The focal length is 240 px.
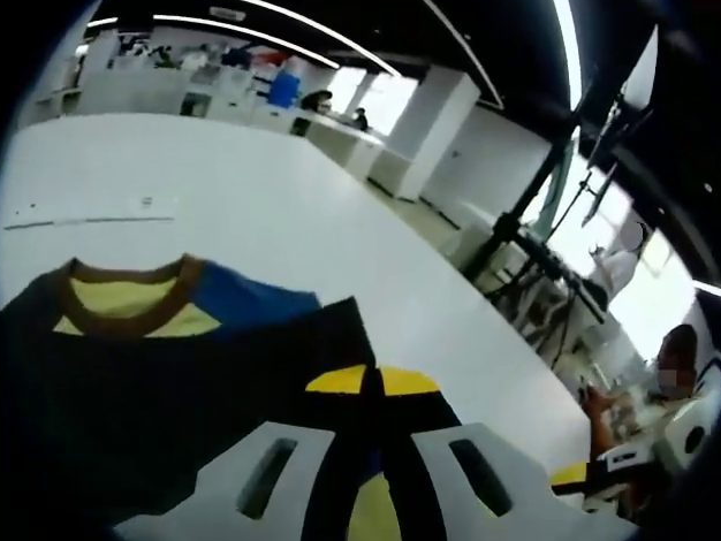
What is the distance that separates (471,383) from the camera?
0.218 meters

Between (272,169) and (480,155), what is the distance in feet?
15.258

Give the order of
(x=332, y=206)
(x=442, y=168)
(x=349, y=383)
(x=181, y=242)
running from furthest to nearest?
1. (x=442, y=168)
2. (x=332, y=206)
3. (x=181, y=242)
4. (x=349, y=383)

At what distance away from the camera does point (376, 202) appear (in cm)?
55.0

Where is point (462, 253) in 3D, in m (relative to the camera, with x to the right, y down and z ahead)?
(0.838, -0.136, 1.897)

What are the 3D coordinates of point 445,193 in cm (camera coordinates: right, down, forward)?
(165.0, -149.9, 443.8)

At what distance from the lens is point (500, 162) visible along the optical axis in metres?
3.648

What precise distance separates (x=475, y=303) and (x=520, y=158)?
14.890 feet

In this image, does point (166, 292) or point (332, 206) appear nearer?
point (166, 292)

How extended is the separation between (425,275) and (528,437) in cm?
27.6

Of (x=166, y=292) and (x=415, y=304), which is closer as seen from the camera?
(x=166, y=292)

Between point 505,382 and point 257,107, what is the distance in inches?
91.51

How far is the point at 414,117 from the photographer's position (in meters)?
3.649

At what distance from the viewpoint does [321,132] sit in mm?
2826

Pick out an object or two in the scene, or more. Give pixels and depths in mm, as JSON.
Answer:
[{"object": "white tabletop", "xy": [280, 200], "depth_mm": 341}]

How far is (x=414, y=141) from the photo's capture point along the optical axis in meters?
3.695

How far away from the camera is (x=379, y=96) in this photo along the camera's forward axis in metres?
4.615

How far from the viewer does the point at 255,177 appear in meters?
0.365
